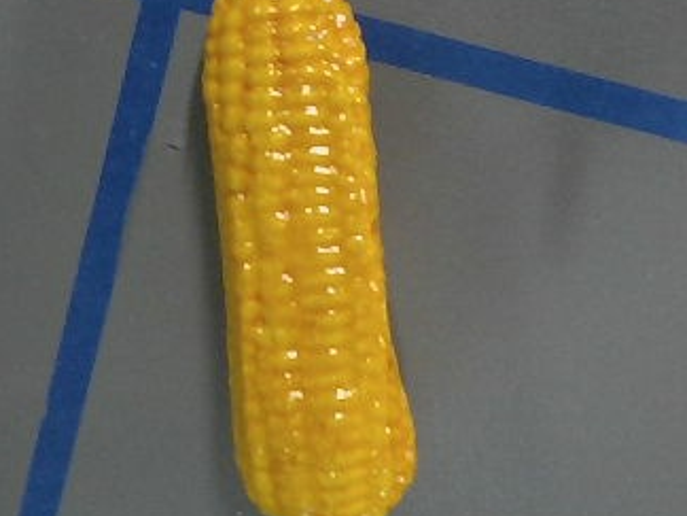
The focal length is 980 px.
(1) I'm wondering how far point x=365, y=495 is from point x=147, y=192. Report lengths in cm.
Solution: approx 9.0 cm
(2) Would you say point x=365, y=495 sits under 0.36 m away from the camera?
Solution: yes
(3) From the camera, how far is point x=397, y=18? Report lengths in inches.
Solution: Point x=397, y=18 sits about 9.2 in away.
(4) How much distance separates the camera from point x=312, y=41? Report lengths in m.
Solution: About 0.203 m from the camera.
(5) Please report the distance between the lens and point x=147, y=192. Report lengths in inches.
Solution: Close to 9.5 in.
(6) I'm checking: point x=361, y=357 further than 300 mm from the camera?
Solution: no
